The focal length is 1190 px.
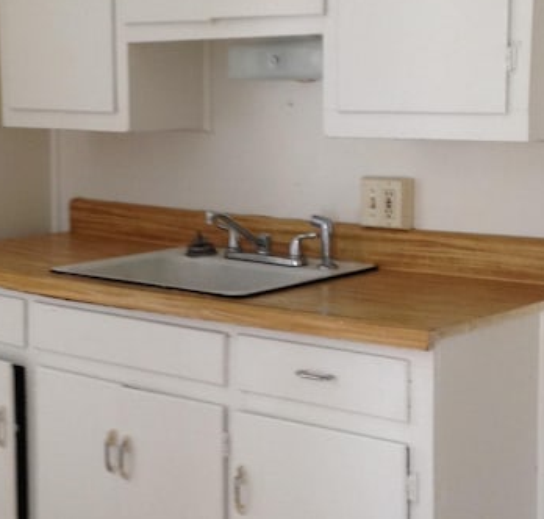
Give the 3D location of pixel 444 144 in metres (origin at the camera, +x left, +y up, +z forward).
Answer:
(-0.38, 0.25, 2.60)

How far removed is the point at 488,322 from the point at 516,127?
36cm

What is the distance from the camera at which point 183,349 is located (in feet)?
7.75

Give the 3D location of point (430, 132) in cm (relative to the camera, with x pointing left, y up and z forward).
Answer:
(-31, 25, 230)

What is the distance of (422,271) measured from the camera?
264cm

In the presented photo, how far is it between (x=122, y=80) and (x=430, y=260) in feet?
2.80

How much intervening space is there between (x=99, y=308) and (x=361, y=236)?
2.10 ft

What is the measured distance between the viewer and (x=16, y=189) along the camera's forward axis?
3.36 metres

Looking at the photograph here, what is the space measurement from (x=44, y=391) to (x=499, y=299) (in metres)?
1.03

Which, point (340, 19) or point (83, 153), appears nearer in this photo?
point (340, 19)

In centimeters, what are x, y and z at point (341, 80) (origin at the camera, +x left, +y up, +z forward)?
(-14, 36, 240)

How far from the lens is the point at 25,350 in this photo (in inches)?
106

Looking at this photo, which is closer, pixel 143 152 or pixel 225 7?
pixel 225 7

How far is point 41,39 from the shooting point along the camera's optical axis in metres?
2.97

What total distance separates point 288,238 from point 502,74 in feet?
2.79

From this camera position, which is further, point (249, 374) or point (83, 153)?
point (83, 153)

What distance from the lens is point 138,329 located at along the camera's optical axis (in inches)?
96.0

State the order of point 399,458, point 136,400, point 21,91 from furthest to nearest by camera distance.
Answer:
point 21,91 → point 136,400 → point 399,458

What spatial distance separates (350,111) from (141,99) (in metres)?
0.68

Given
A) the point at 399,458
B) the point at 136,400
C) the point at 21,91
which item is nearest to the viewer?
the point at 399,458

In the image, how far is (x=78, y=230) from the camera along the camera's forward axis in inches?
134

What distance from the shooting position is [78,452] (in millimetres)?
2597

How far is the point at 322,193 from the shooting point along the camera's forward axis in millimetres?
2835
